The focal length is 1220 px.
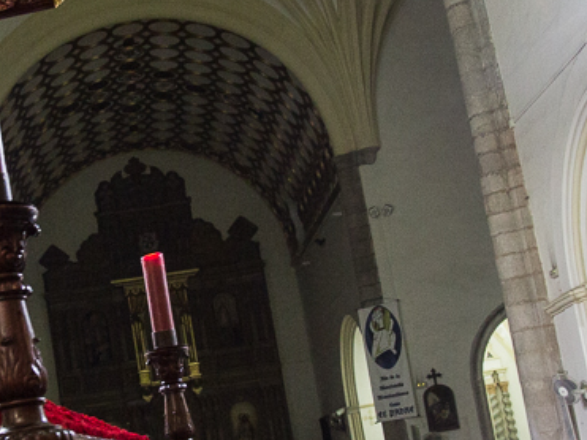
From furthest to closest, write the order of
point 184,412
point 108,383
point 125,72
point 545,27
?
1. point 108,383
2. point 125,72
3. point 545,27
4. point 184,412

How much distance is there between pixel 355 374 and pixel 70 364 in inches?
281

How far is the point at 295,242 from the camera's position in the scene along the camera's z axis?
2812cm

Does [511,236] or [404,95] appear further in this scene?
[404,95]

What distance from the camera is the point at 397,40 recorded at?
1847 cm

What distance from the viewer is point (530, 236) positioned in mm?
12259

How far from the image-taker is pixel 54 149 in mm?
25889

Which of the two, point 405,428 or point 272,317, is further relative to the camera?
point 272,317

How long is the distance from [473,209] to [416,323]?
6.26ft

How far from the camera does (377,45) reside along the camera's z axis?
18380 mm

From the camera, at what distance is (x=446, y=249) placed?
18830mm

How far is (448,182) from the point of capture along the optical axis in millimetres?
18985

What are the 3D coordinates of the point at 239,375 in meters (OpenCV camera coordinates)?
(-1.25, 3.60, 28.31)

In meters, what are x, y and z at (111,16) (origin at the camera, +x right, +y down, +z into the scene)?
(-2.84, -3.19, 18.96)

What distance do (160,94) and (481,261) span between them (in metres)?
8.77

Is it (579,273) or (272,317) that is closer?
(579,273)

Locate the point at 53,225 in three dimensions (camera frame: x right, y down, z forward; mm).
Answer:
(-5748, 124, 28852)

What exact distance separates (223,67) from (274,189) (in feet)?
19.3

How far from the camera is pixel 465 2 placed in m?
12.7

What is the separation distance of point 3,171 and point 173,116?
24717mm

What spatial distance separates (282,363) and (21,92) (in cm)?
1094

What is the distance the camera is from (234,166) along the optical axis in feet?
96.2

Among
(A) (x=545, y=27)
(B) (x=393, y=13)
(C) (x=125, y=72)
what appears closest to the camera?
(A) (x=545, y=27)
